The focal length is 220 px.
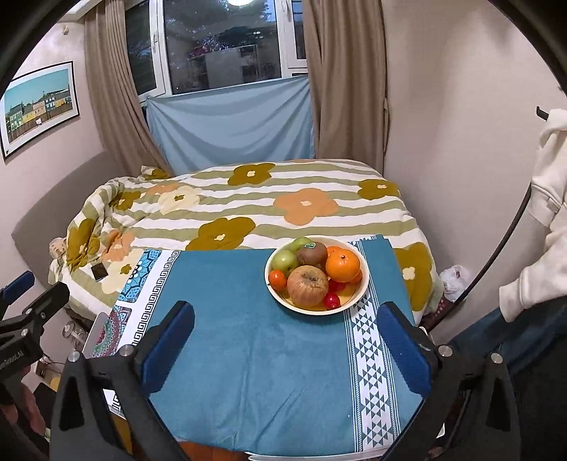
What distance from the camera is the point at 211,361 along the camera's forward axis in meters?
0.31

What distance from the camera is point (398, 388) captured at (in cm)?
24.8

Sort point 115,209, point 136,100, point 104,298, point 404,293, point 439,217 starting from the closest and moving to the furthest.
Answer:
point 404,293, point 104,298, point 439,217, point 115,209, point 136,100

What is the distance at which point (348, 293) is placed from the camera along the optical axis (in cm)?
39.3

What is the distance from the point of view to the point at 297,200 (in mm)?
1007

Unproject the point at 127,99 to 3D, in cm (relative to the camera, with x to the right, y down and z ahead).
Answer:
(-117.5, -107.0, 102.7)

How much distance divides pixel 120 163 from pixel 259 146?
1228 mm

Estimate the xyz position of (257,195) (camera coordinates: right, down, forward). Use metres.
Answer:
(-0.134, -0.238, 1.073)

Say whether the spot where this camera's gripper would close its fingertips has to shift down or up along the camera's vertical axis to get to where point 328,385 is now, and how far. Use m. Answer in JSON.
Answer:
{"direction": "down", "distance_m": 0.180}

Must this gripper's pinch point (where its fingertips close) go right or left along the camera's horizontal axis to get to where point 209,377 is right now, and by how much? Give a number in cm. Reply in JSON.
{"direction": "left", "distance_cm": 12.2}

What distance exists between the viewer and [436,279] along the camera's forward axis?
64.6 centimetres

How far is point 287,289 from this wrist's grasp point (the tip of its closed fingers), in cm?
24.2

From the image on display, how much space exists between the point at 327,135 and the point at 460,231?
1.05 meters

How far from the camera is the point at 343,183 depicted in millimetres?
1101

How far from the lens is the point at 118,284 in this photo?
67.8 cm

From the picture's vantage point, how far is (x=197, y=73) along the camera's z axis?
115.5 cm

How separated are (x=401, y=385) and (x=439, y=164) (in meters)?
0.95

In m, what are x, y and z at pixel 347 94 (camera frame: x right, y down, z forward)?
(0.415, -0.968, 1.140)

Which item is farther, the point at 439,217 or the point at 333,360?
the point at 439,217

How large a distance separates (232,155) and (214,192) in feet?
1.96

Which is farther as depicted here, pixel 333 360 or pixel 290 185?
pixel 290 185

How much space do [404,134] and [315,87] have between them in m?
0.66

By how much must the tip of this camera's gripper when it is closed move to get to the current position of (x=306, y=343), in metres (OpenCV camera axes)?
(0.035, 0.131, 0.203)

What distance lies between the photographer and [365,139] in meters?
1.37

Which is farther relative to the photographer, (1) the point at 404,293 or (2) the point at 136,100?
(2) the point at 136,100

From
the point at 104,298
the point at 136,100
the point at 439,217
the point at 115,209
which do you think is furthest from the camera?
the point at 136,100

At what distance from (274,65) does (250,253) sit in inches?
56.75
